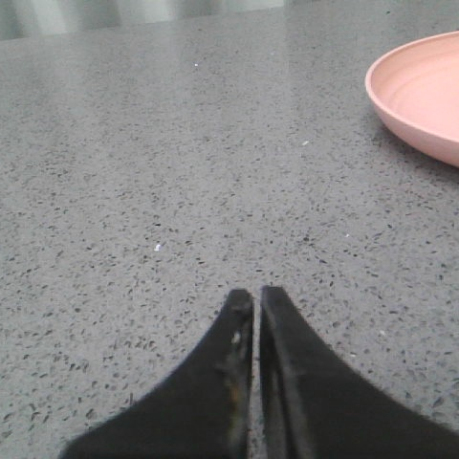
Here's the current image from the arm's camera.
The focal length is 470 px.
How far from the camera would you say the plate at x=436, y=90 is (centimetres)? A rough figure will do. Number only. 32
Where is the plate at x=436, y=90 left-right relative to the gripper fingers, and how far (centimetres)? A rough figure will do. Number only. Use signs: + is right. 13
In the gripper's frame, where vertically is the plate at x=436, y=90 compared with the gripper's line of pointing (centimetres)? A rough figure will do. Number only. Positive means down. -4
